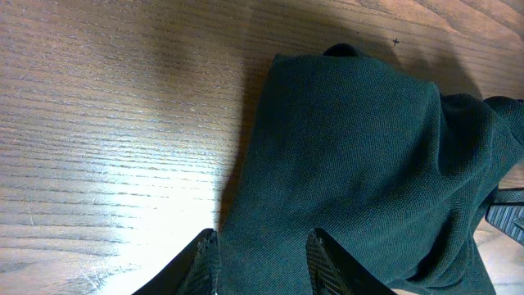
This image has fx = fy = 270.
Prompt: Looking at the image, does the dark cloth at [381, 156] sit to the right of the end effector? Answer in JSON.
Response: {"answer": true}

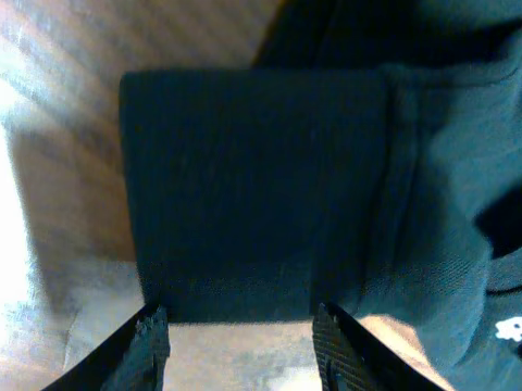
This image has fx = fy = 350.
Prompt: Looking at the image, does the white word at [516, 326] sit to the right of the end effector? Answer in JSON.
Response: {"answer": true}

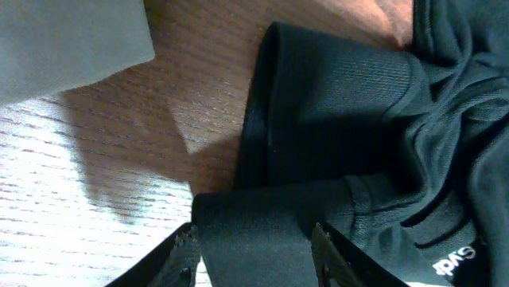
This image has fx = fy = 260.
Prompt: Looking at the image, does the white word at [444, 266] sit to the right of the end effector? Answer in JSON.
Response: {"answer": true}

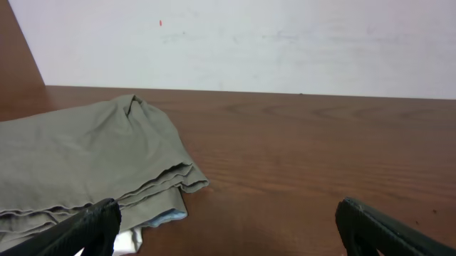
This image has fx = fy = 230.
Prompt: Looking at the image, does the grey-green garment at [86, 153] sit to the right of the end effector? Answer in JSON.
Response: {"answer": false}

